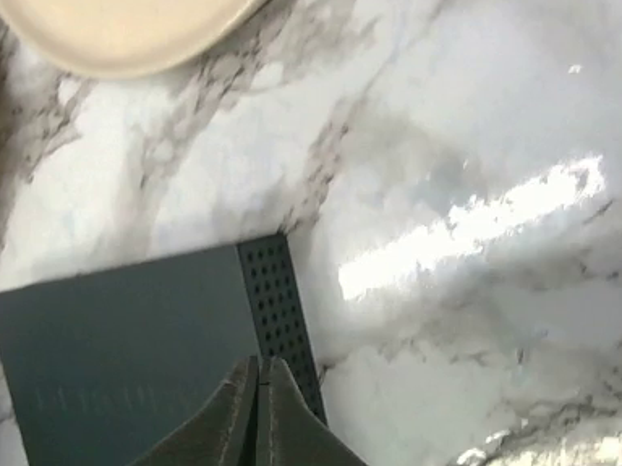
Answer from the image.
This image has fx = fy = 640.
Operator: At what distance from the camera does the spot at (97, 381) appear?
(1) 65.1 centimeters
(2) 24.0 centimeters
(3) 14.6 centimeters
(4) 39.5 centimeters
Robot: 2
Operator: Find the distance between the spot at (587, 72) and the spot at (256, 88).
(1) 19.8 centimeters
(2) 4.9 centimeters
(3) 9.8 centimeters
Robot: 3
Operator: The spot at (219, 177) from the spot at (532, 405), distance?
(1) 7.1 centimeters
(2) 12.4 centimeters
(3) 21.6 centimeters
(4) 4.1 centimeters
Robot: 2
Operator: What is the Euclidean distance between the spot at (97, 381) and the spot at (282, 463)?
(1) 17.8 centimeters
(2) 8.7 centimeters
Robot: 1
